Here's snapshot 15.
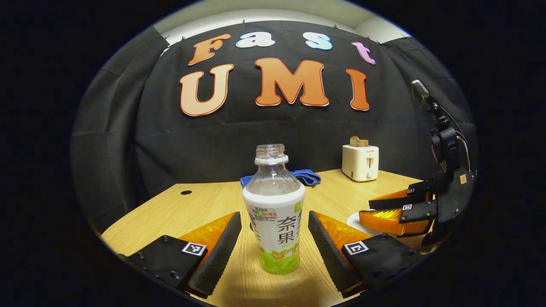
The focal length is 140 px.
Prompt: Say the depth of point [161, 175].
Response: 551 mm.

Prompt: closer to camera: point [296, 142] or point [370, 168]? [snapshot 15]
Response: Point [370, 168].

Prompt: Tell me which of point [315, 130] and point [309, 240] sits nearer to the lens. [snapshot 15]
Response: Point [309, 240].

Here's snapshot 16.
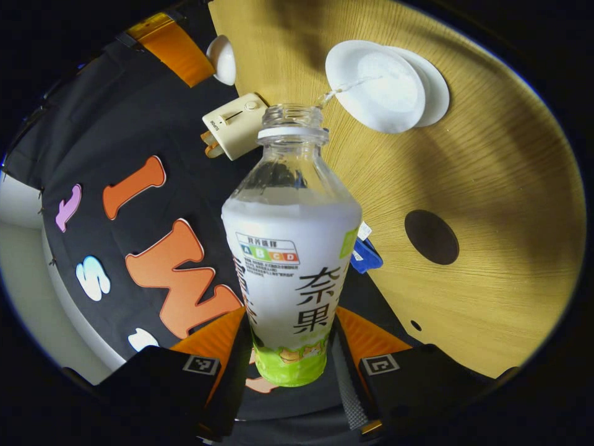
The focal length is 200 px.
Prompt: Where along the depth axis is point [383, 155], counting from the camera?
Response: 230 mm.

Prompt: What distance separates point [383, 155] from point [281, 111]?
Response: 199 mm.

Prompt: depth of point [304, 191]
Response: 73 mm.

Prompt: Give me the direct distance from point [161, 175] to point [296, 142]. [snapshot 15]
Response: 741 mm.

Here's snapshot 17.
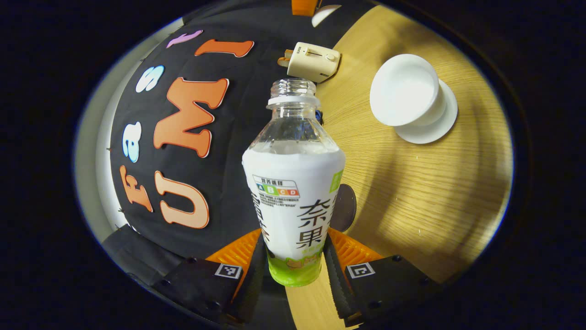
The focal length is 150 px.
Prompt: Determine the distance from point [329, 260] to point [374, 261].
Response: 37 mm.

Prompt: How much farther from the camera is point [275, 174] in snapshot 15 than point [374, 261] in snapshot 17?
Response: 60 mm.

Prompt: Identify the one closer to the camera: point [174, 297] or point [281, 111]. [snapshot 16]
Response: Point [281, 111].

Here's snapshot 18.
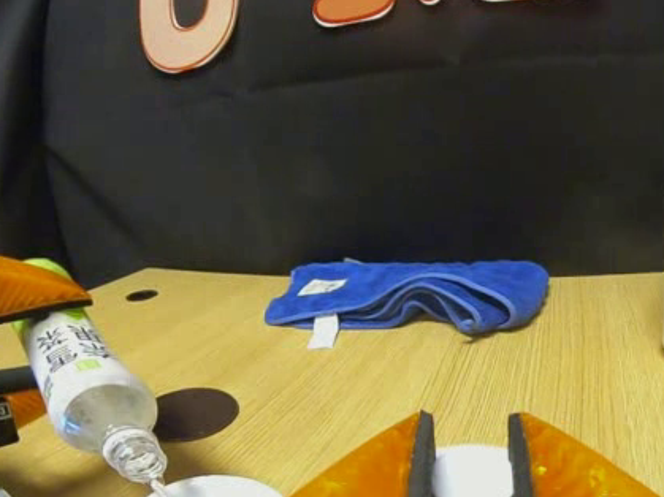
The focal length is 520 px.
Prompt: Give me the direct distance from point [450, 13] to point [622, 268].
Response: 390 mm.

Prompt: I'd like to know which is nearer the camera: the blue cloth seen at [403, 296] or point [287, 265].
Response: The blue cloth seen at [403, 296].

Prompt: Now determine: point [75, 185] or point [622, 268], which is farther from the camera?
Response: Point [75, 185].

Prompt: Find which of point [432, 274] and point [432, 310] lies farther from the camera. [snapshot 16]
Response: Point [432, 310].

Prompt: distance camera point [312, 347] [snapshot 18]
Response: 518 mm.

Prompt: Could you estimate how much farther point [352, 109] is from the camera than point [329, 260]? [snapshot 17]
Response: 183 mm.

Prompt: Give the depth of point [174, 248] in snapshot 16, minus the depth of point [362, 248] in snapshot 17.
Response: 399 mm.

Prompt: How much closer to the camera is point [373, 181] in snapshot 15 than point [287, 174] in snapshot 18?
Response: 241 mm.

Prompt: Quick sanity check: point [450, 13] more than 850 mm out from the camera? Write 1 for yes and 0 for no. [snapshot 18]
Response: 0

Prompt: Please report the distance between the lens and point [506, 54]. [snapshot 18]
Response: 477 mm.

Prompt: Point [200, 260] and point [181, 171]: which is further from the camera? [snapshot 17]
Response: Point [181, 171].

